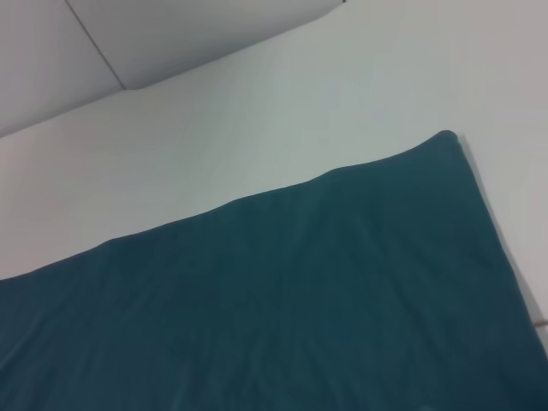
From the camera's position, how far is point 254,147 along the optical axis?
57.3cm

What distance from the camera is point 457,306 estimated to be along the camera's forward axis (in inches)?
12.86

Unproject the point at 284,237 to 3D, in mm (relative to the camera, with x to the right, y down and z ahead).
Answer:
(5, 26, 441)

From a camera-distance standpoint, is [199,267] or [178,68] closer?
[199,267]

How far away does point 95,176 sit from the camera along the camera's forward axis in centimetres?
68.2

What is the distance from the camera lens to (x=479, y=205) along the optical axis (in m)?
0.380

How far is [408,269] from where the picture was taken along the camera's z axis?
36.3 cm

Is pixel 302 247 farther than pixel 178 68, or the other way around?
pixel 178 68

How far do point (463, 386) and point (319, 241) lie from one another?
163mm

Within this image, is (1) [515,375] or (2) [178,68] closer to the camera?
(1) [515,375]

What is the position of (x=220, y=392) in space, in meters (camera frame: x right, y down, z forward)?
(-0.039, 0.124, 0.349)

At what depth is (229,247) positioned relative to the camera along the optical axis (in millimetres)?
461

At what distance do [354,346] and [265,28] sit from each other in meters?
0.578

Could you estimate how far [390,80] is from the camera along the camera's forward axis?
561 millimetres

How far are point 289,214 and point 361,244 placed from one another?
3.36 inches

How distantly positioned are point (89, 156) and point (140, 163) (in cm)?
12.9

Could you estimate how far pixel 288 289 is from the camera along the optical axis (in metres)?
0.394

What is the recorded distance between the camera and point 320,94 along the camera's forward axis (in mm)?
603

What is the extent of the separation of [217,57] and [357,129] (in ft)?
1.271

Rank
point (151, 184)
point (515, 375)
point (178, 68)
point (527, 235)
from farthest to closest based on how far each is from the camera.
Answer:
point (178, 68)
point (151, 184)
point (527, 235)
point (515, 375)

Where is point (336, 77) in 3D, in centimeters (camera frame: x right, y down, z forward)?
(6.7, -15.4, 61.7)

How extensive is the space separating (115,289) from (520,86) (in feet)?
1.337

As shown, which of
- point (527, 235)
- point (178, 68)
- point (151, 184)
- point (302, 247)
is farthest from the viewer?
point (178, 68)
